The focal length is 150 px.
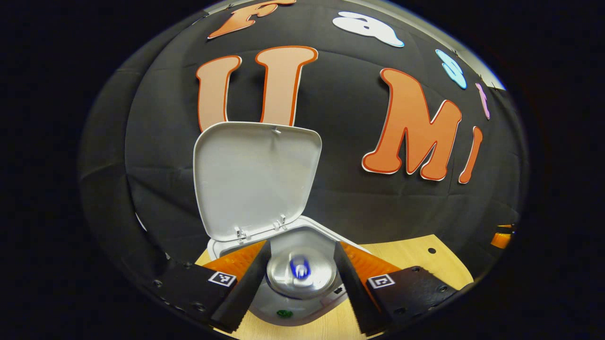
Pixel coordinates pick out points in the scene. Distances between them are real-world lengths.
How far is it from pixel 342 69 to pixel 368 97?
0.097 m

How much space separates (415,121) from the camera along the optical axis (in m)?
0.286

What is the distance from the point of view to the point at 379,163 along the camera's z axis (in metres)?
0.341

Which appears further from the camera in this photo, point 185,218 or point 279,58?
point 185,218

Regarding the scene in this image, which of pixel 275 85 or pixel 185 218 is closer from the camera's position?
pixel 275 85

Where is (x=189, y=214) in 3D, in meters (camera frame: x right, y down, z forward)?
(-0.455, 0.192, 0.460)

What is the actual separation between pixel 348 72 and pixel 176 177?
2.060 ft

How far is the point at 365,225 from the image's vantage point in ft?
1.535

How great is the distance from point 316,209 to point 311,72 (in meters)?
0.389

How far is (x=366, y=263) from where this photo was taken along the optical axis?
0.287ft

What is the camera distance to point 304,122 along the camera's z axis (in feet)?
0.978

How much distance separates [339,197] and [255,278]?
33.4cm

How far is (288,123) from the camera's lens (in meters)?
0.300

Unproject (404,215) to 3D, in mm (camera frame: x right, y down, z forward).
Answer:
(392, 187, 462)

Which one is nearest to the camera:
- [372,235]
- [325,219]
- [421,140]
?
[421,140]

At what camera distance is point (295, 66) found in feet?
0.828

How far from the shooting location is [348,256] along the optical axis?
0.104m

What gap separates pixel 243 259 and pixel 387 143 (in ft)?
1.218

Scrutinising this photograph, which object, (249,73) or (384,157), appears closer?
(249,73)

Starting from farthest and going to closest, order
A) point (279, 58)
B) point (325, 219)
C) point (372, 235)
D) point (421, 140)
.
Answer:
point (372, 235) → point (325, 219) → point (421, 140) → point (279, 58)

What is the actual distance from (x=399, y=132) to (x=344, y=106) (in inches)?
6.04

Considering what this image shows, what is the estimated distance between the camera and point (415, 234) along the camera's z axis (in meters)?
0.568

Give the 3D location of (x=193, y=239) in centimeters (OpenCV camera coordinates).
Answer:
(-51.5, 35.8, 51.0)
